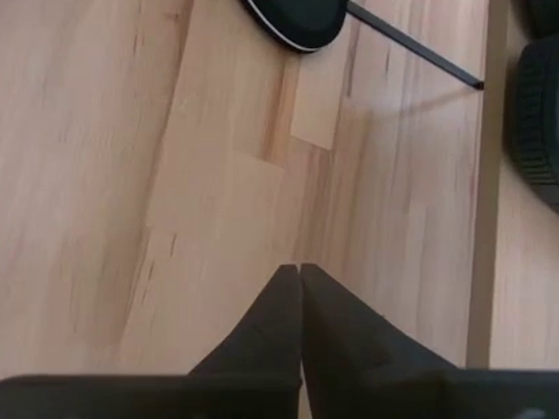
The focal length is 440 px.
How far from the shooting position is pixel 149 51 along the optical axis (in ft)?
0.897

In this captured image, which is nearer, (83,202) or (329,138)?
(83,202)

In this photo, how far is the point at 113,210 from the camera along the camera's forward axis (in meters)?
0.256

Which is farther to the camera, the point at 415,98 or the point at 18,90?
the point at 415,98

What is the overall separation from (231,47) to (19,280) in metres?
0.201

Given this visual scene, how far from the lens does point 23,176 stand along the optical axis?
0.755ft

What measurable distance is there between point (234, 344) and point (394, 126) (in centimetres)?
35.8

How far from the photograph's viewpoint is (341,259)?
35.0 cm

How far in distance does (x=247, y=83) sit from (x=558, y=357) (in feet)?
0.826

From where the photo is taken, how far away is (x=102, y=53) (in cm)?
25.7

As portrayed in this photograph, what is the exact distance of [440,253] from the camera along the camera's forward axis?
1.374ft

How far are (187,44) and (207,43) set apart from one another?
0.050 ft

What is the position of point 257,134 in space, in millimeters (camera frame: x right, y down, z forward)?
(-16, -54, 314)

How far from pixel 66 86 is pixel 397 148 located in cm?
27.2

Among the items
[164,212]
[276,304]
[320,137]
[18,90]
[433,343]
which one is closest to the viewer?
[276,304]

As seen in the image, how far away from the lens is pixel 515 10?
0.238m

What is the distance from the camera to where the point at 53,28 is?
24.2 centimetres

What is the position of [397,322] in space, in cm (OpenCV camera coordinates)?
(10.0, 9.7, 38.1)

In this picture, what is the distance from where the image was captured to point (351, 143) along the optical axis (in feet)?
1.192

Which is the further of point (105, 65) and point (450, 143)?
point (450, 143)

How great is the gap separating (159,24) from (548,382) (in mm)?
293

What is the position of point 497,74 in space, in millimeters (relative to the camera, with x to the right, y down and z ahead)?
(115, -71, 233)

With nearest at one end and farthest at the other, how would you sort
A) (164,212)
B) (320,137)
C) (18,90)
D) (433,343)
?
(18,90) → (164,212) → (320,137) → (433,343)
